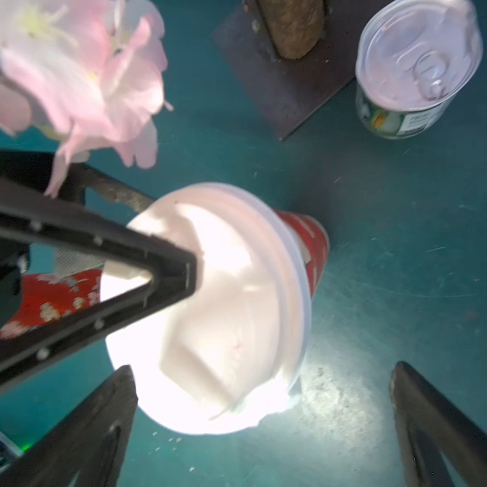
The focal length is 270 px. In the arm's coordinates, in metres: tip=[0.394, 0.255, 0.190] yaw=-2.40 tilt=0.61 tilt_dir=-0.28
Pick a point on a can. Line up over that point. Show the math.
Can: at (415, 71)
Going straight down, the gripper lands at: (259, 387)
Error right in the image: about 0.072 m
Error up in the image: about 0.158 m
Image right, in the arm's axes = (cos(yaw), sin(yaw)) = (cos(-2.40), sin(-2.40)) = (-0.737, -0.675)
Image up, in the arm's axes = (-sin(yaw), cos(yaw)) = (0.675, -0.737)
Move = error right * image right + error up * image up = 0.072 * (-0.737, -0.675) + 0.158 * (0.675, -0.737) = (0.054, -0.165) m
Goal = tip + move = (0.394, 0.255) + (0.054, -0.165) = (0.448, 0.090) m
Length of the move = sqrt(0.054^2 + (-0.165)^2) = 0.174 m
Lined up before the move (within 0.02 m)? 0.174 >= 0.02, so no
